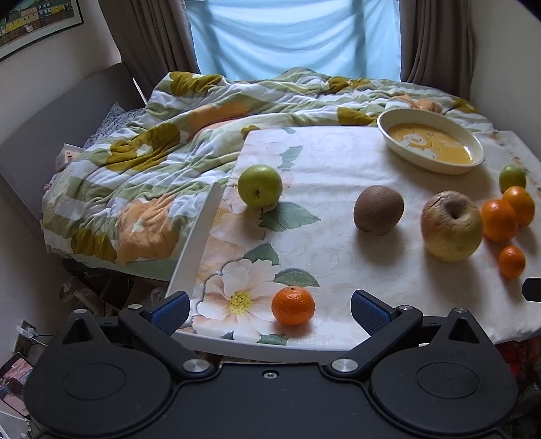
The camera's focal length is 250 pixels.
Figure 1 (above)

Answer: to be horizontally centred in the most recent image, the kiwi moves left.
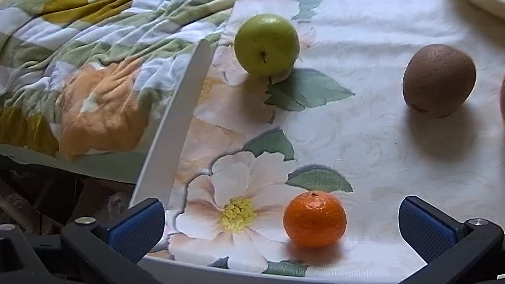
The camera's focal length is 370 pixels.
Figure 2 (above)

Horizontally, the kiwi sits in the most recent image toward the right.
